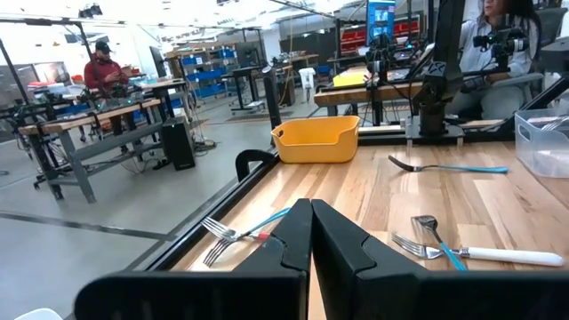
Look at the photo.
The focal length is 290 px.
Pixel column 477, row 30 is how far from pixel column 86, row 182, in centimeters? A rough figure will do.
Around 369 cm.
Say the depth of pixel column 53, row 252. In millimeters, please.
Estimated at 2241 mm.
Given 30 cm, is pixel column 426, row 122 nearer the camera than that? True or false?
False
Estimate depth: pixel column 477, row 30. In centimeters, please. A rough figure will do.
The depth is 169 cm.
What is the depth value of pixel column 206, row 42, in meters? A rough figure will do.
5.57 m.
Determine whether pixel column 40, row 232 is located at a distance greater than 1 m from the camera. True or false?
True
